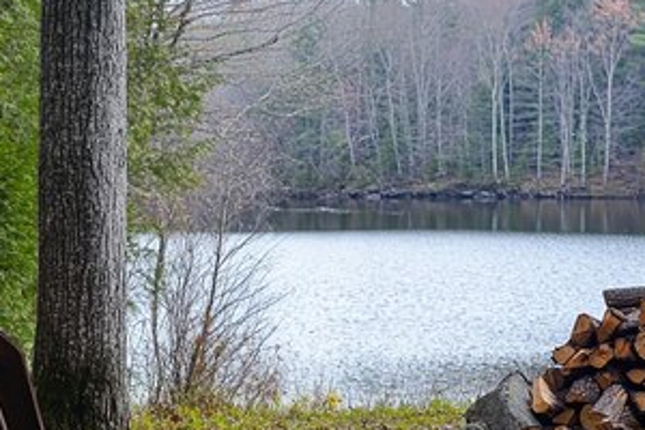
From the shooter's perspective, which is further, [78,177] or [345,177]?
[345,177]

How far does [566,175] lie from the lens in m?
55.7

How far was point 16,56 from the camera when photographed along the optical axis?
9407 millimetres

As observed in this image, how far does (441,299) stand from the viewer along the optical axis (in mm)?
22666

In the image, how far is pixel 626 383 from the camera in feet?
20.5

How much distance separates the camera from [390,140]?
180ft

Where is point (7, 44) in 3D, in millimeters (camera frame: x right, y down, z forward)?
(-2086, -1130, 9349)

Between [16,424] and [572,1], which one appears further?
[572,1]

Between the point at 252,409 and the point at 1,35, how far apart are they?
3312 mm

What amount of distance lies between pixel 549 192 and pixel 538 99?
420 centimetres

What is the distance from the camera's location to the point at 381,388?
47.8 feet

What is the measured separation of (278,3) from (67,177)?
815 cm

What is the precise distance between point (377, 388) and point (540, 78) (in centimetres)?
4437

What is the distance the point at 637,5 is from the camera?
57708 millimetres

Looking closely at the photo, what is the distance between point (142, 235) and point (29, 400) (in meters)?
10.1

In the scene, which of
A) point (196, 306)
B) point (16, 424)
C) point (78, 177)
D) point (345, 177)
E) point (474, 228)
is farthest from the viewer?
point (345, 177)

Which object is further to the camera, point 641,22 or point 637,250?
point 641,22

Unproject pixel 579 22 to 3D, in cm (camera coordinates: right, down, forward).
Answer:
(1092, -817, 5951)

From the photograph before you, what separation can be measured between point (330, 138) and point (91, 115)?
44.5m

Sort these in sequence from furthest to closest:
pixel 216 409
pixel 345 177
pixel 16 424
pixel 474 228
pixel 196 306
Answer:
pixel 345 177
pixel 474 228
pixel 196 306
pixel 216 409
pixel 16 424

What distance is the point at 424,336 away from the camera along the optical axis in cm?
1869

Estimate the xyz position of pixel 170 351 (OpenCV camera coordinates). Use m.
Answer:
(-1.31, 1.18, 12.04)

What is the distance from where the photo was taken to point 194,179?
12.0 metres
